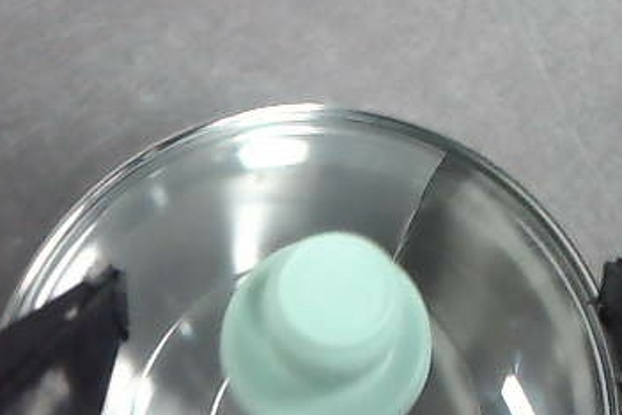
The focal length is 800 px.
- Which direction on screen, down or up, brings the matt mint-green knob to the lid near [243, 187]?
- Up
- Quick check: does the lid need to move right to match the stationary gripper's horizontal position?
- Yes
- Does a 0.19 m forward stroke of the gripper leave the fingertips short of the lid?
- No
